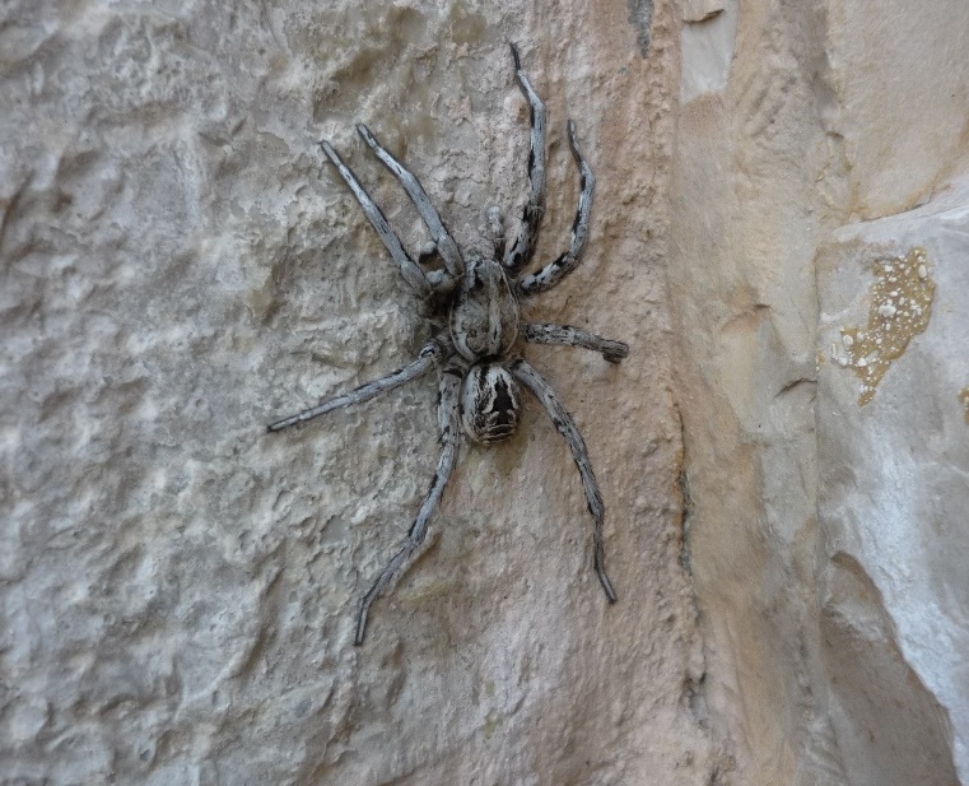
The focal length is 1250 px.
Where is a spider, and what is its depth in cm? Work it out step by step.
Position in the image: (478, 329)
Edges: (360, 640), (513, 49)
Size in the image = √((513 - 360)² + (640 - 49)²) = 610 px
True size ≈ 8.0 cm
Depth = focal length · true size / size in the image = 1250 · 8.0 / 610 = 16.4 cm
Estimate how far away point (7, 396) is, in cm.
13.6
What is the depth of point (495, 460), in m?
0.167
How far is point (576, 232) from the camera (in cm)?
16.8
